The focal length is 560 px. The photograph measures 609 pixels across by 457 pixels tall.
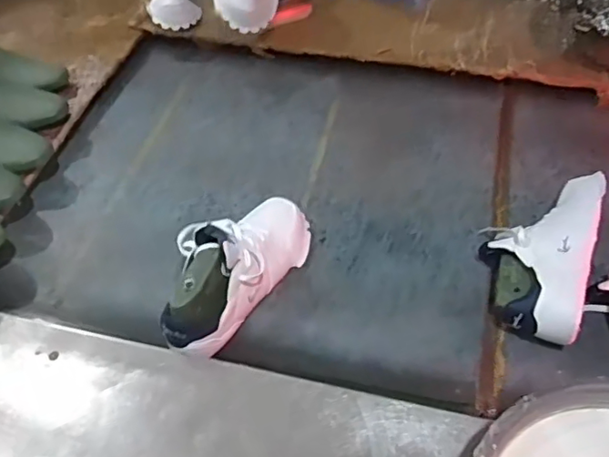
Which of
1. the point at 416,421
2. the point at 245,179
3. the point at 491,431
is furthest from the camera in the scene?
the point at 245,179

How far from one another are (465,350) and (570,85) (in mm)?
623

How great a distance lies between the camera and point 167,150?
103.0cm

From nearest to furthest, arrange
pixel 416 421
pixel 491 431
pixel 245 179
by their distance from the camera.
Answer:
pixel 491 431 → pixel 416 421 → pixel 245 179

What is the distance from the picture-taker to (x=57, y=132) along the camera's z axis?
1.035m

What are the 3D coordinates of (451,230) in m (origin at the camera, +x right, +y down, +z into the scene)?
(0.232, 0.005, 0.888)

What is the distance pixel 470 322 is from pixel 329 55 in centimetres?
66.9

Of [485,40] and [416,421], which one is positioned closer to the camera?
[416,421]

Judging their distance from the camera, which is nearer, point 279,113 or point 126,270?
point 126,270

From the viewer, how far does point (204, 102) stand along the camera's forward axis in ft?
3.642

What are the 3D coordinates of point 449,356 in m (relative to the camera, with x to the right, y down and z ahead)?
(0.194, 0.172, 0.744)

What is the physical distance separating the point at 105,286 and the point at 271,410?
1.117ft

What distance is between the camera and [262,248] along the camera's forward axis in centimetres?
79.3

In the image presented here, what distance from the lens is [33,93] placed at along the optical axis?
0.981m

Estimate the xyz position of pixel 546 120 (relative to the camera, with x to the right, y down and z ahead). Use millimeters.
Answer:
(460, -202, 1084)

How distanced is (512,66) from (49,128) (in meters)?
0.865

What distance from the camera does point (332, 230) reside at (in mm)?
898

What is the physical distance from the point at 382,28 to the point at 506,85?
0.972 feet

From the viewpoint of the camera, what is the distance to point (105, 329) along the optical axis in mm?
765

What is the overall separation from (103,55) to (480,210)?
32.33 inches

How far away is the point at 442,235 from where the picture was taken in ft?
2.908

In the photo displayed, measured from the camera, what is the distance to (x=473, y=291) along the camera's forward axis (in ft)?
2.660
